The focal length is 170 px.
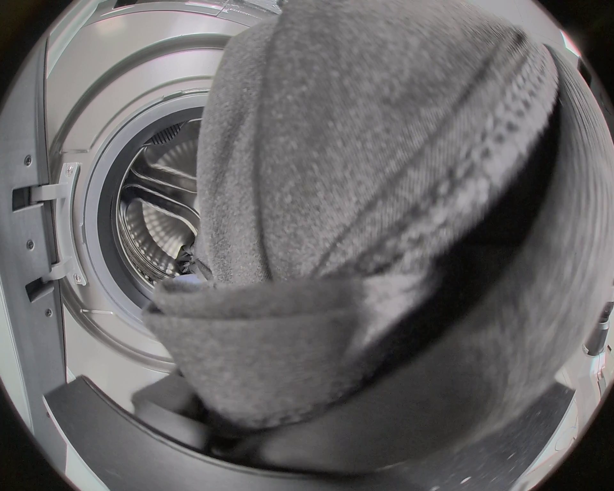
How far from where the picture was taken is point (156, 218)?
1.074 ft

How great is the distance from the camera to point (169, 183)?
1.046 feet

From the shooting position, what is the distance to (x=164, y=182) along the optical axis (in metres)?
0.312

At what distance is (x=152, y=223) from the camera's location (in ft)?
1.066

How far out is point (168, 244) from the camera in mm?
358

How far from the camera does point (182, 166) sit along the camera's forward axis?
32.7cm

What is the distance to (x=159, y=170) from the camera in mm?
299
